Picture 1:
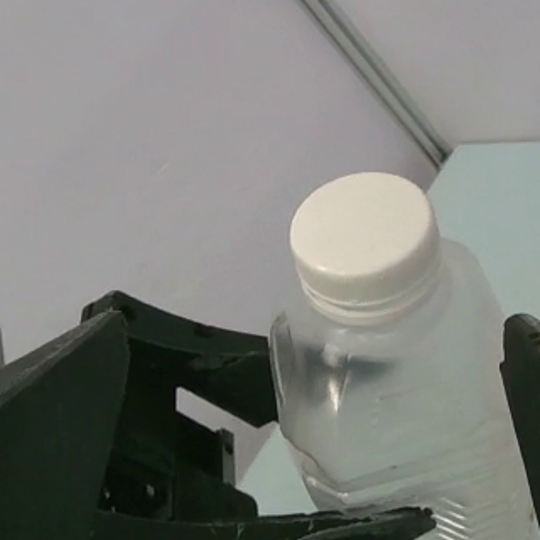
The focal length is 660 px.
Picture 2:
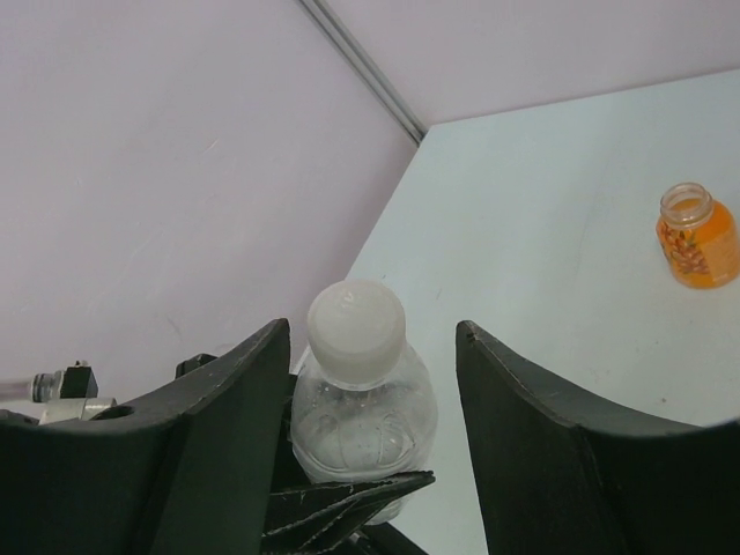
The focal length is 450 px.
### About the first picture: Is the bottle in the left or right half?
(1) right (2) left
1

